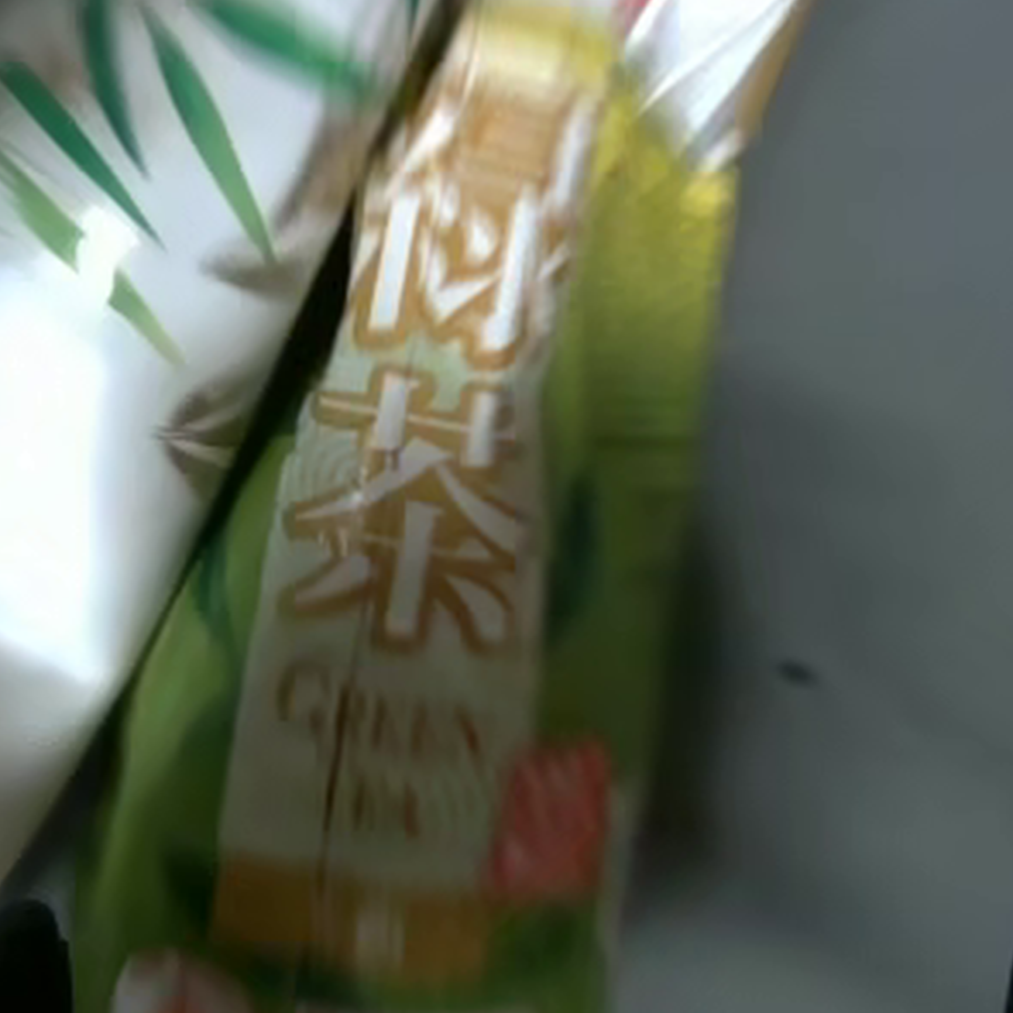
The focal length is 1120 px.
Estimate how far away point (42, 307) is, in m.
0.078
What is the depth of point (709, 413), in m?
0.139
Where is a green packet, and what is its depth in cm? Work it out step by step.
Pixel: (358, 856)
Endpoints: (206, 539), (666, 620)
Apparent span = sqrt((666 - 206)**2 + (620 - 539)**2) = 467 px
Real span ~ 4.1 cm
Distance from the camera = focal length * real span / apparent span = 1120 * 4.1 / 467 = 9.8 cm
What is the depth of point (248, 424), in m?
0.085
